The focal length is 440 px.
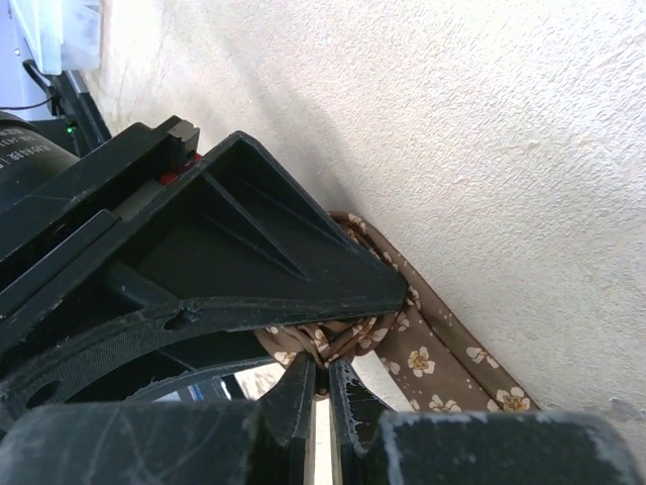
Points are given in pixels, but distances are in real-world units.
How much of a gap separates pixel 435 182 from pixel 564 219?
4.1 cm

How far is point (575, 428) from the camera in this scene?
0.032 meters

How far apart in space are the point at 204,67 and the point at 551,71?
0.618ft

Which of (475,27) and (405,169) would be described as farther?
(405,169)

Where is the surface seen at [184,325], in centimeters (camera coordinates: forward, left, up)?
(11.5, 3.6, -2.2)

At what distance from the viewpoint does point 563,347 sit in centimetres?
12.1

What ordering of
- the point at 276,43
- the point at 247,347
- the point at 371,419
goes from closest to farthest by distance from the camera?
the point at 371,419, the point at 247,347, the point at 276,43

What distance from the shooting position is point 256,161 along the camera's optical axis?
0.145 meters

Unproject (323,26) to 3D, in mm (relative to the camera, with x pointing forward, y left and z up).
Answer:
(163, 0, 80)

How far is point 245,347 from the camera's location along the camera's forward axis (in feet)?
0.528

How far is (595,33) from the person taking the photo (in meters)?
0.097

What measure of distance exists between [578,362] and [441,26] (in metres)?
0.102

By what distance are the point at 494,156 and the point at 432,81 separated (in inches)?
1.20

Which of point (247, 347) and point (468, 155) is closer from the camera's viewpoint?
point (468, 155)

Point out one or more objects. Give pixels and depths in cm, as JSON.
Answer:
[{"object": "floral fabric", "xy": [435, 356], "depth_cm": 15.2}]

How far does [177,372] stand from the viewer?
14.8 centimetres

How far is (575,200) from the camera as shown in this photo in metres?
0.109

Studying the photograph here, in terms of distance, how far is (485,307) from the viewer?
13.8 cm
